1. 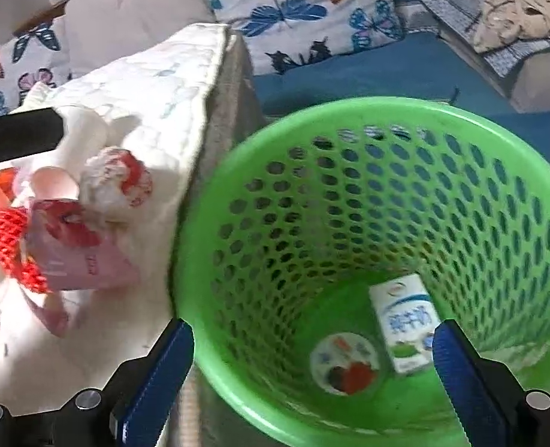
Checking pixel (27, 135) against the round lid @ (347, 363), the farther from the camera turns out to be the round lid @ (347, 363).
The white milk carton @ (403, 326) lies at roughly 14.4 inches from the camera.
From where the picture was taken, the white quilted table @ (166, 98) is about 16.1 inches away.
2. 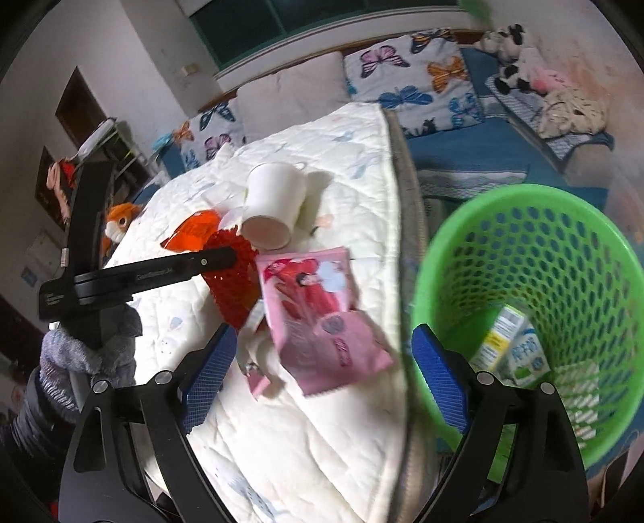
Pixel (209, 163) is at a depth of 23.9 inches.
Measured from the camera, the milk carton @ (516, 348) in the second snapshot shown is 10.4 inches away.
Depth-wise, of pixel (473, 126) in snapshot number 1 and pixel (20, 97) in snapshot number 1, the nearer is pixel (473, 126) in snapshot number 1.
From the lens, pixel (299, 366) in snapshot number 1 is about 15.0 inches away.
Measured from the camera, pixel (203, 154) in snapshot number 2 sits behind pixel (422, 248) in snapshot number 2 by 38.8 inches.
